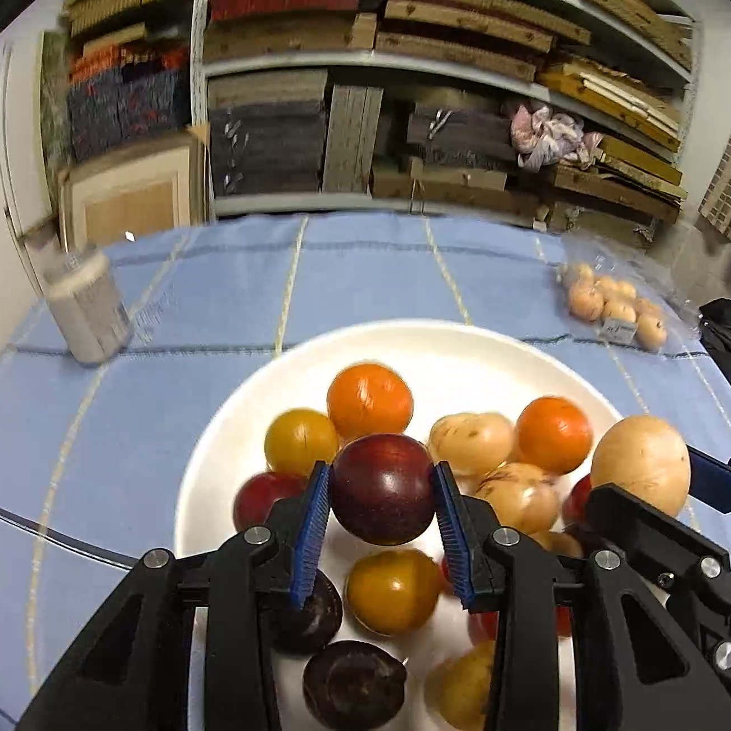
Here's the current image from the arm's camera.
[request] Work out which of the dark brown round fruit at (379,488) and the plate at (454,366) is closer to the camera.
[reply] the dark brown round fruit
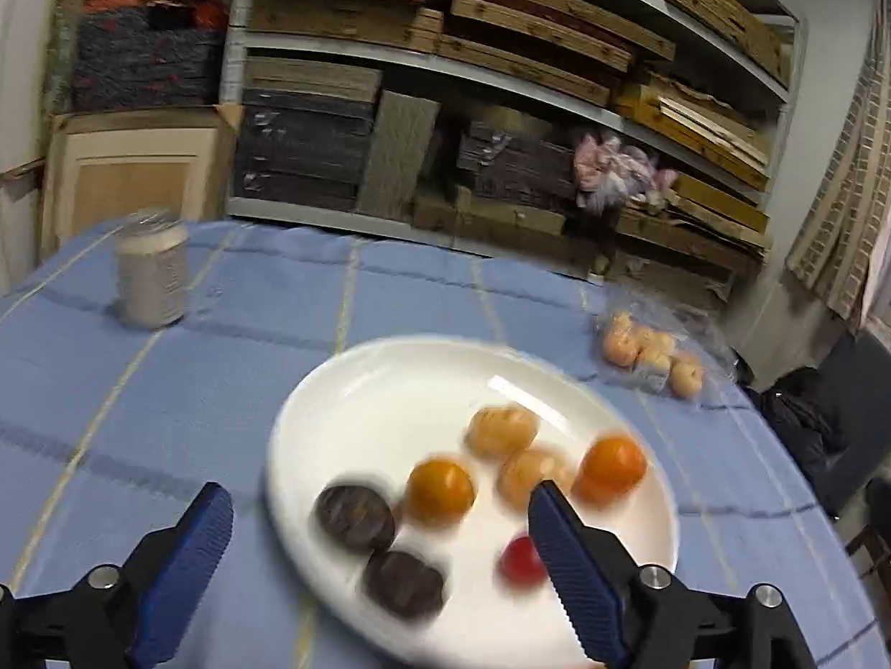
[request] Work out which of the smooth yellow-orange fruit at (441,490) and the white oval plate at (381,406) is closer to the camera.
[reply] the smooth yellow-orange fruit
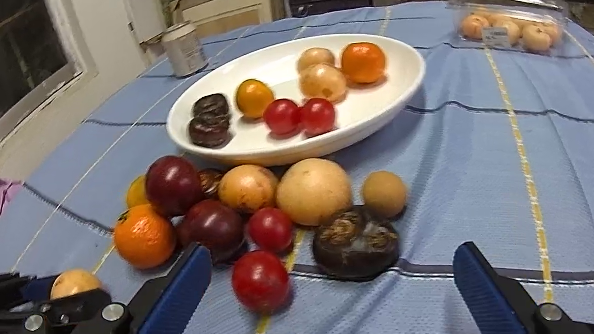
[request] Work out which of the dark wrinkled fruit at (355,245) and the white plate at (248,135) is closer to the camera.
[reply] the dark wrinkled fruit
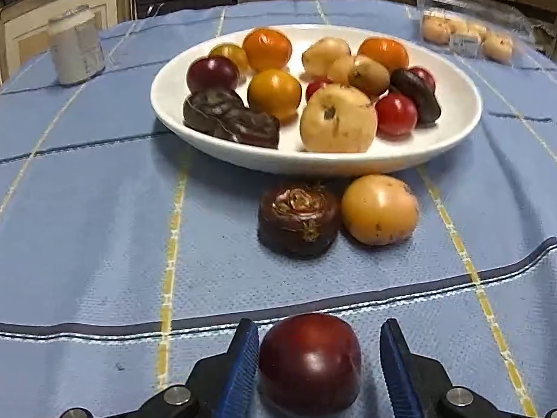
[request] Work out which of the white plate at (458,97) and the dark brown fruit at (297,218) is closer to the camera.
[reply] the dark brown fruit
